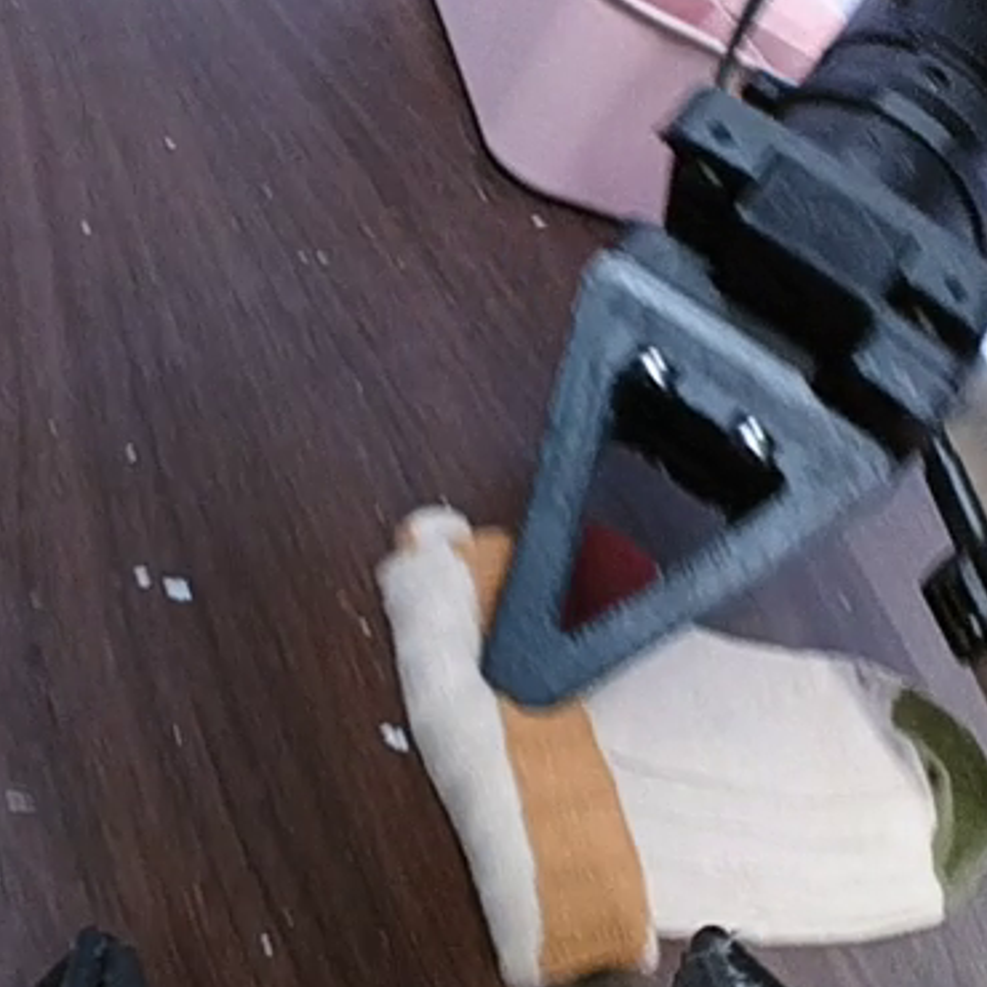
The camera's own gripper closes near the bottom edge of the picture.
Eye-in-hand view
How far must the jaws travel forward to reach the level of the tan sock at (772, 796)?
8.8 cm.
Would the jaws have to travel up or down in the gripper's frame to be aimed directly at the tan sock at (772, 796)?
Down.
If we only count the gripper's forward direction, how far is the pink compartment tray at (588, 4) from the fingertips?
22.4 cm.
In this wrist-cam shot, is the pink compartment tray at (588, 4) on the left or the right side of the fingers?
Right.
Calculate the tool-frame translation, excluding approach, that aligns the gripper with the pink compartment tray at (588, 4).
5.8 cm right; 12.8 cm up.
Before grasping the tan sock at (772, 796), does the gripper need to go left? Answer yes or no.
No.
